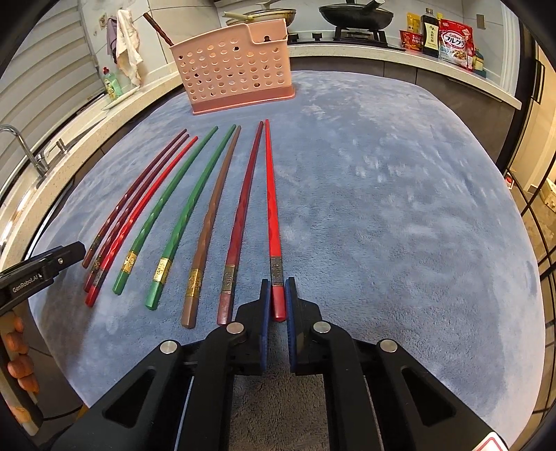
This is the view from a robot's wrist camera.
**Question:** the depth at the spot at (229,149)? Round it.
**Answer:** 9 inches

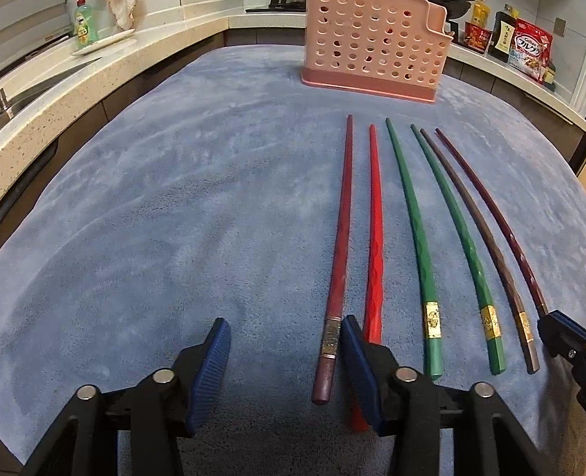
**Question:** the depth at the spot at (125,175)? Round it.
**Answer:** 7 inches

